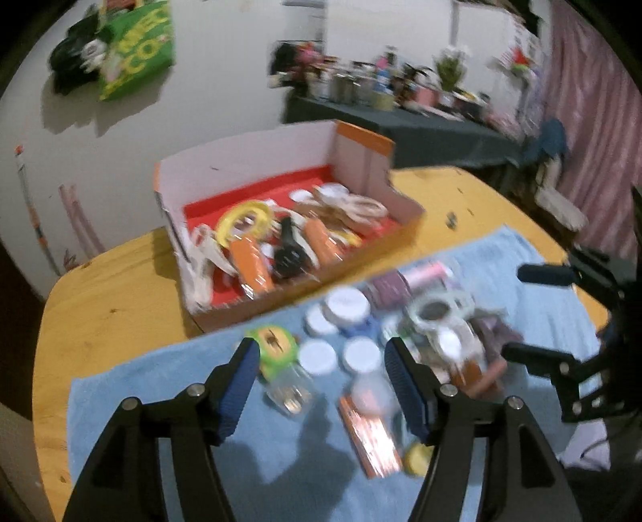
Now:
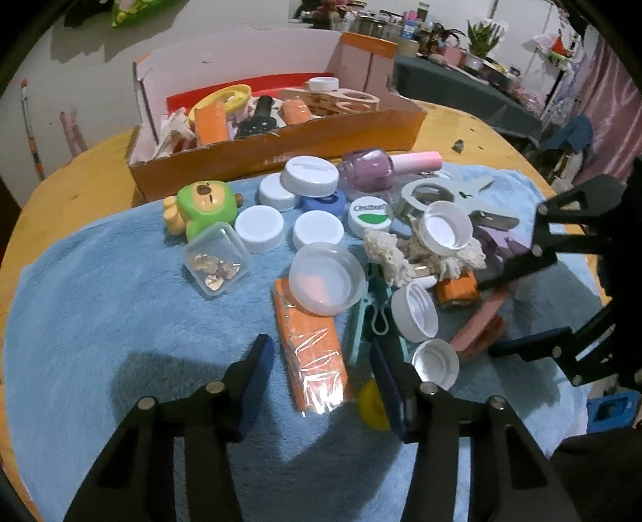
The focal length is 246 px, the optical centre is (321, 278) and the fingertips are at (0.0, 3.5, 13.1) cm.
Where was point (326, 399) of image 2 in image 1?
[387, 468]
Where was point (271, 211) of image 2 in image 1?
[324, 344]
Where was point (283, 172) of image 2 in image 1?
[325, 307]
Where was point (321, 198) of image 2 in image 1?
[359, 326]
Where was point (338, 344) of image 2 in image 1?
[389, 433]
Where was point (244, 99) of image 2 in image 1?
[268, 222]
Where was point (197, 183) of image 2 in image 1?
[259, 328]
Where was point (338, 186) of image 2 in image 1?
[369, 313]
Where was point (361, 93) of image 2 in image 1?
[368, 201]
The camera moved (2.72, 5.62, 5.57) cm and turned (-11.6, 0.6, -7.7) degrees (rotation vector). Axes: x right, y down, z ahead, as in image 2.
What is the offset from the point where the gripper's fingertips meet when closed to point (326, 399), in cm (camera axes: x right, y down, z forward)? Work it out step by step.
Match in image 1: (387, 468)
Lens distortion: too large to triangulate
Estimated depth ≈ 10.6 cm
Right of the camera ≈ 0.2 cm
Down from the camera ≈ 5.7 cm
From the fingertips = (right, down, depth) − fingertips = (0.2, 5.7, 10.6) − (0.0, 3.5, 13.1) = (0.2, 2.2, -2.5) cm
Would closing now pinch that exact spot? maybe
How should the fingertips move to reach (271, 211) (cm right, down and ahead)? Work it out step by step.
Match in image 1: (324, 344)
Lens distortion: small
With the camera's turn undone = (324, 344) rotated by (11.6, -0.6, 7.7) degrees = (316, 292)
Disparity in y = 292 − 211 = 81 px
Pixels from centre = 292 − 278 = 14 px
Depth = (focal length × move down − pixels from centre × move ahead) ÷ disparity = (246 × 5.62 − 14 × 5.57) ÷ 81 = (1382.52 − 77.98) ÷ 81 = 1304.54 ÷ 81 = 16.1 cm
Right of the camera ≈ -3.4 cm
Down from the camera ≈ -4.6 cm
From the fingertips = (right, down, depth) − fingertips = (-3.4, -4.6, 16.1) − (0.0, 3.5, 13.1) = (-3.4, -8.1, 3.0) cm
Would closing now pinch that exact spot? no
